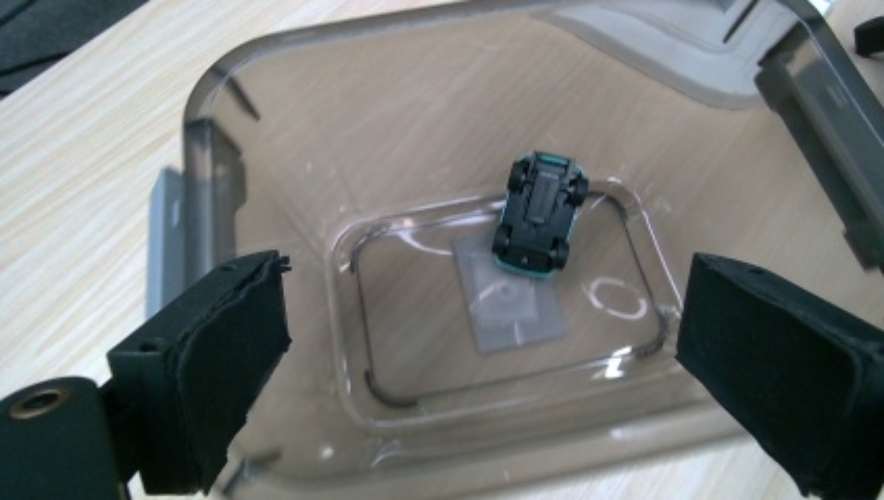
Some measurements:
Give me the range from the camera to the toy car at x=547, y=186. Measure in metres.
0.247
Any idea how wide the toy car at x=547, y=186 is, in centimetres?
3.8
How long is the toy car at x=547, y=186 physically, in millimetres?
67
